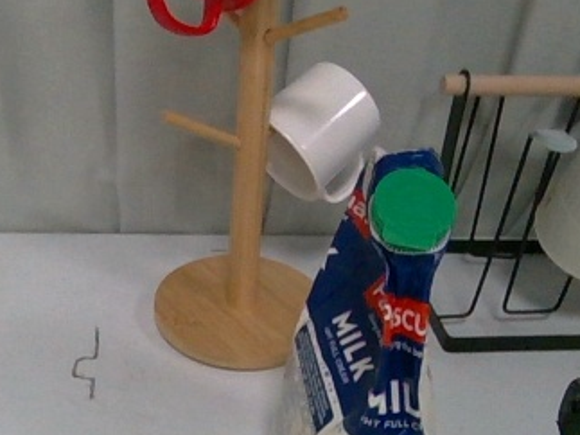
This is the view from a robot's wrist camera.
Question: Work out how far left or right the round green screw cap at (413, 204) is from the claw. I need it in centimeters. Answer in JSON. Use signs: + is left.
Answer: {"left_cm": -7.5}

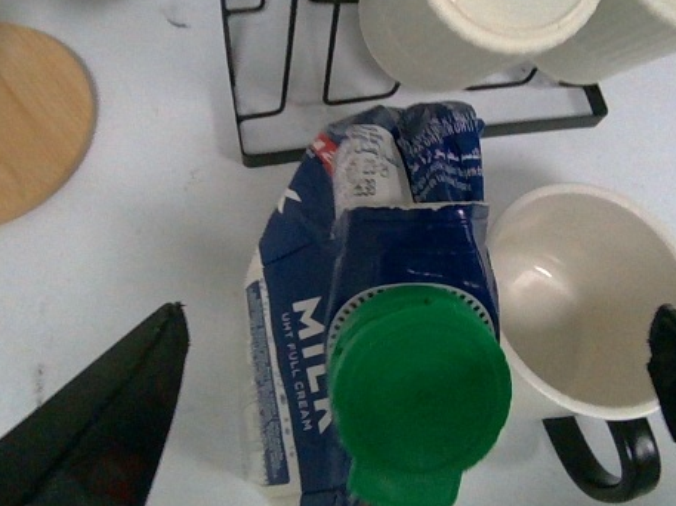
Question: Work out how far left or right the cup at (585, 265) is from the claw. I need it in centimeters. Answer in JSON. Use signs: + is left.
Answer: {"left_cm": -10.7}

